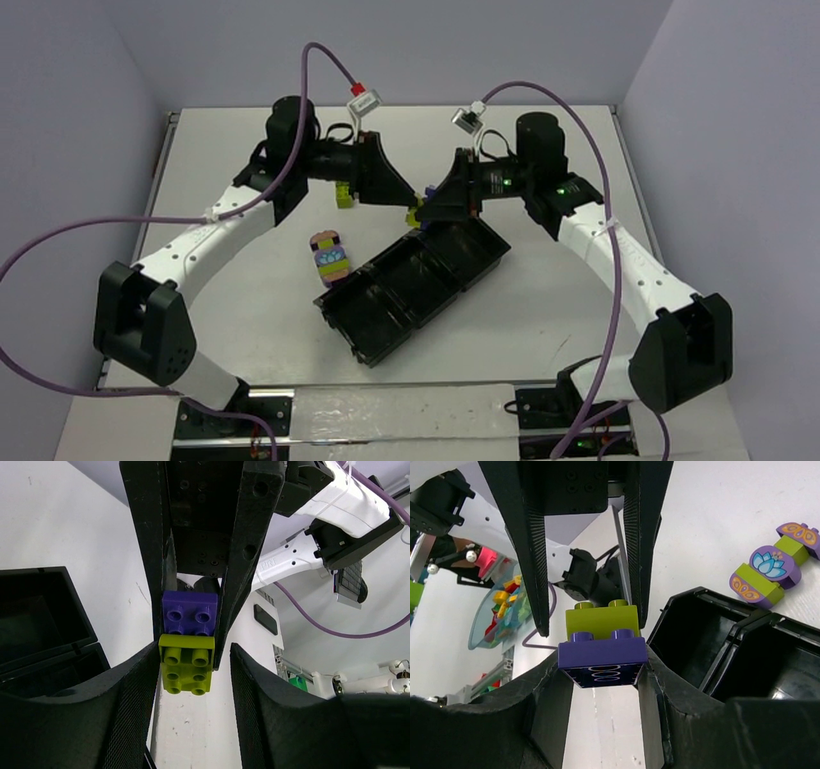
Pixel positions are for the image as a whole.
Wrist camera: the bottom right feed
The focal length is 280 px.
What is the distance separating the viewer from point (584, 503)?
0.161m

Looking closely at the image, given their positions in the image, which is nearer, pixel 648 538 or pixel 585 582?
pixel 648 538

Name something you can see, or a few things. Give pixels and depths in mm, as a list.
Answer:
- purple brick (602, 657): 100 mm
- yellow-green brick (602, 617): 121 mm

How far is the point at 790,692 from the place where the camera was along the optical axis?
12.84 inches

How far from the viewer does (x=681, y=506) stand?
58.0cm

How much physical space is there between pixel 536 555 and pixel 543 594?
20 mm

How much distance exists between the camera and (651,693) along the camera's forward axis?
0.085 m

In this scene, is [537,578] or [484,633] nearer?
[537,578]

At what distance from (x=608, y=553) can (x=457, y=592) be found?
1506 mm

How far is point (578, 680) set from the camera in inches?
5.12

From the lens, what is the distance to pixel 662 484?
113mm

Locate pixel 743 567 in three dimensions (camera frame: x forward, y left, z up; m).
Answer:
(0.392, -0.181, 0.067)

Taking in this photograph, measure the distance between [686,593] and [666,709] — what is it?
1.205 ft

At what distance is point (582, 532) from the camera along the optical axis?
33.53 inches

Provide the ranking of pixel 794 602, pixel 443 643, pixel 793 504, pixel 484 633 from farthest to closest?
pixel 443 643, pixel 484 633, pixel 793 504, pixel 794 602

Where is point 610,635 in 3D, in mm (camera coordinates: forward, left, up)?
(119, 2, -9)

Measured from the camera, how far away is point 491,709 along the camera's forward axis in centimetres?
6.2

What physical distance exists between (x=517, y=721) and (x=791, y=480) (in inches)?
20.06
